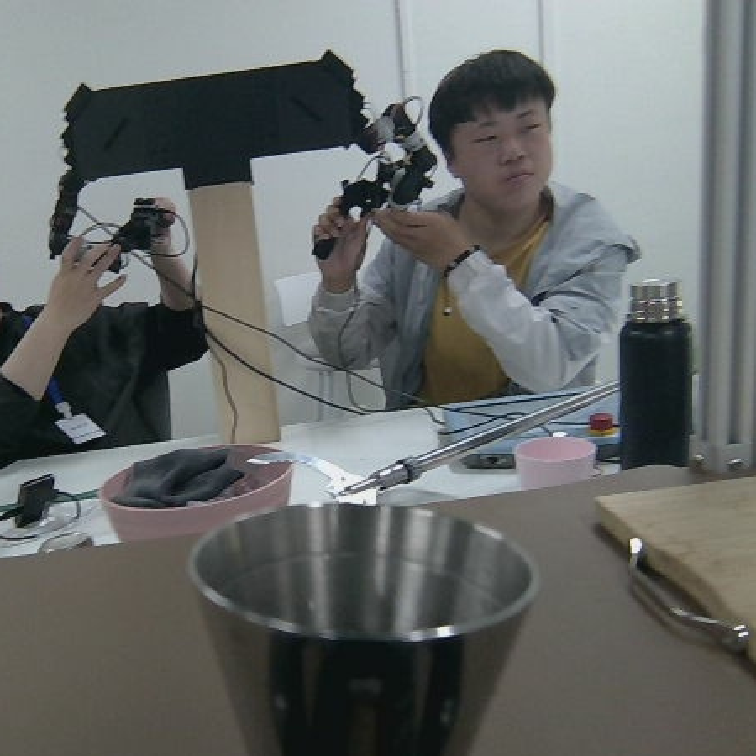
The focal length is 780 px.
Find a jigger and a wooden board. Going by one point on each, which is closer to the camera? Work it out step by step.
Jigger: pixel (377, 689), depth ≈ 17.5 cm
Wooden board: pixel (733, 541), depth ≈ 45.7 cm
Compare the depths: 17.5 < 45.7
Closer: jigger
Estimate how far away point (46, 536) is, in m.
0.92
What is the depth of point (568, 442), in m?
0.79
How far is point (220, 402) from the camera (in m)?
1.20
